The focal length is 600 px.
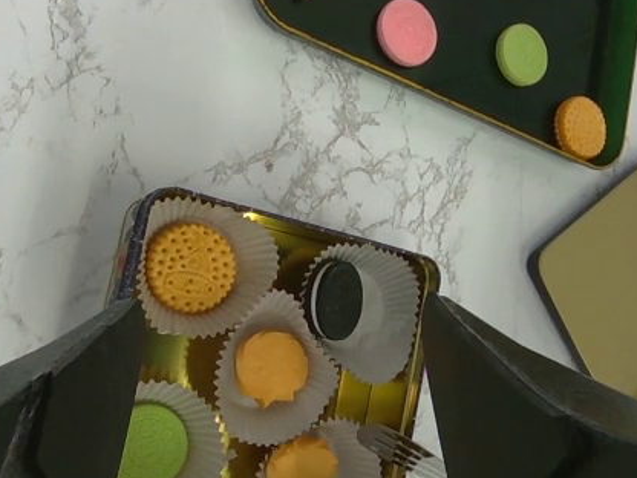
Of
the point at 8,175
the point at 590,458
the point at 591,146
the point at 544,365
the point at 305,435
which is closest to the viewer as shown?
the point at 590,458

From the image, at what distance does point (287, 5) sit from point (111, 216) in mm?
166

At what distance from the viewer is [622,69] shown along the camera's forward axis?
0.483 metres

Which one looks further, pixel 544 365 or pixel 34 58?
pixel 34 58

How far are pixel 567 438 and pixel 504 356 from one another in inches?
1.19

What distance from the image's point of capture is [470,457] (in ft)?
0.367

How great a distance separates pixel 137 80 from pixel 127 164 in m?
0.047

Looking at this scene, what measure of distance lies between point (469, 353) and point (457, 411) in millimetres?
16

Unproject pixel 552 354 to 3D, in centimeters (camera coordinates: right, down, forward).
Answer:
(17.5, 8.7, 45.8)

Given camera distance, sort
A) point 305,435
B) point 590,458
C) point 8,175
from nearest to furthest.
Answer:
point 590,458 < point 8,175 < point 305,435

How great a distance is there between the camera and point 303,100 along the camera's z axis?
36.9 centimetres

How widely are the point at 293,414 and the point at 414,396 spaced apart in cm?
6.9

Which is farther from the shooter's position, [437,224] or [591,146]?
[591,146]

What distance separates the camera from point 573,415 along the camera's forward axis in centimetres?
7.8

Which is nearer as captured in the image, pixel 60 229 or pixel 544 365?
pixel 544 365

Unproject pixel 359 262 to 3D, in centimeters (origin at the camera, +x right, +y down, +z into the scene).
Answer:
(2.3, 1.4, 35.5)

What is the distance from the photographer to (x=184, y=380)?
0.311 m

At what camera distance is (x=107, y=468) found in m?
0.119

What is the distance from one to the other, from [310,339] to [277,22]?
18.0 centimetres

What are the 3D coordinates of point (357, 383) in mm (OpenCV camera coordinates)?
(22, 82, 344)

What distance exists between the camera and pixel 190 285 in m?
0.314

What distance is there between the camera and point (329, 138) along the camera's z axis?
0.377 meters

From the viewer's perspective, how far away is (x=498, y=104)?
438 mm
